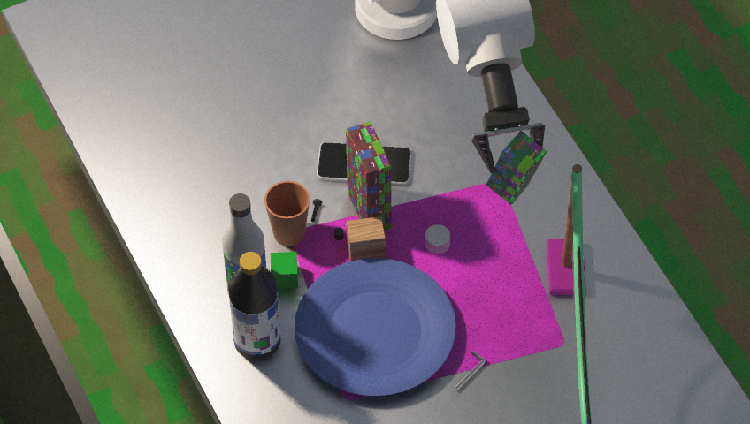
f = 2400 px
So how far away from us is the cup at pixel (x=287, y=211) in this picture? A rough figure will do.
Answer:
The z-distance from the camera to the cup at pixel (x=287, y=211) is 359 cm.
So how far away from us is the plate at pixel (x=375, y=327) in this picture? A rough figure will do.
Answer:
The z-distance from the camera to the plate at pixel (x=375, y=327) is 350 cm.
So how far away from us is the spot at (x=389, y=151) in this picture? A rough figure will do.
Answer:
The z-distance from the camera to the spot at (x=389, y=151) is 367 cm.
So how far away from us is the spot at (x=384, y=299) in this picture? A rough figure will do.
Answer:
The z-distance from the camera to the spot at (x=384, y=299) is 352 cm.
